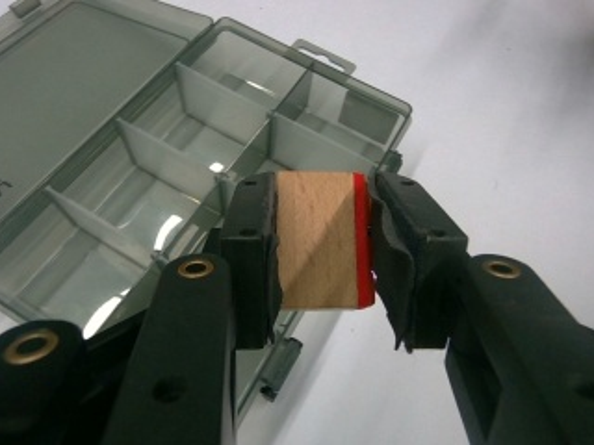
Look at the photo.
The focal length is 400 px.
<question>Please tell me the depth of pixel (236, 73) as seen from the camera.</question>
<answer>0.274 m, roughly.</answer>
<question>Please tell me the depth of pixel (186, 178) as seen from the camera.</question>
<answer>0.218 m, roughly.</answer>
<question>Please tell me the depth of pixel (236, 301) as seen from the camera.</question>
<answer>0.082 m, roughly.</answer>
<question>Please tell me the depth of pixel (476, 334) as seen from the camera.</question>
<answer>0.070 m, roughly.</answer>
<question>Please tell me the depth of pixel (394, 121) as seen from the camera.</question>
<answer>0.235 m, roughly.</answer>
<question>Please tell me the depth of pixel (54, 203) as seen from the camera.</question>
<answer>0.194 m, roughly.</answer>
